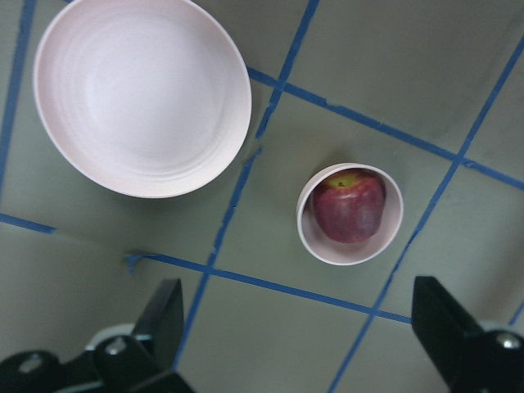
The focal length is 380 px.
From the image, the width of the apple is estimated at 7.6 cm.
